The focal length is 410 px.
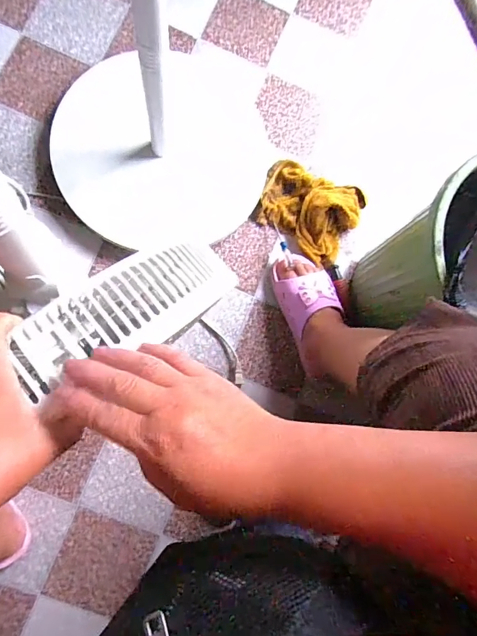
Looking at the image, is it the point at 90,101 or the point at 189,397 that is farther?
the point at 90,101

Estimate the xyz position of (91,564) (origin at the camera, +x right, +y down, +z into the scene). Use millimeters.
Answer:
(-233, 391, 642)

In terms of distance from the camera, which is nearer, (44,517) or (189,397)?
(189,397)

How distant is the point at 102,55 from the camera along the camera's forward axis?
2.410ft

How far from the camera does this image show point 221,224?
0.73m

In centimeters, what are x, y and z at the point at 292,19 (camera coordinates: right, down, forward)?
(10.5, -57.7, 78.3)

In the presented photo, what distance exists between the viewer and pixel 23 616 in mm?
605

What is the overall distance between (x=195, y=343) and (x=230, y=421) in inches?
17.53

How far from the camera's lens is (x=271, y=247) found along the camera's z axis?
0.73 meters

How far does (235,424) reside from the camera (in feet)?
0.84

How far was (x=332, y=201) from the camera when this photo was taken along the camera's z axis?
26.99 inches

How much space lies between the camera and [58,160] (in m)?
0.66

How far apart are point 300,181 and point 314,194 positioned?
0.04 meters

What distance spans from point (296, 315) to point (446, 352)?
36.0 cm

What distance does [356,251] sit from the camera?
75.3 cm

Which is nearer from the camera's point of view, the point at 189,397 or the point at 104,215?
the point at 189,397

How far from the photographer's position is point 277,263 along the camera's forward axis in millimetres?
717

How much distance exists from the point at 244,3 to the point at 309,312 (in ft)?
1.99

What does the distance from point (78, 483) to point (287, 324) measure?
43.5 cm

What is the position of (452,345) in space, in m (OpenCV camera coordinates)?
(0.176, 0.023, 0.332)

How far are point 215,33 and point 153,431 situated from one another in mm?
779

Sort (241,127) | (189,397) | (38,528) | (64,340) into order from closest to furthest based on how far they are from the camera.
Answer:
1. (189,397)
2. (64,340)
3. (38,528)
4. (241,127)

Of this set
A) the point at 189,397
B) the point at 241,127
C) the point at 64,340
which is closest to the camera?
the point at 189,397
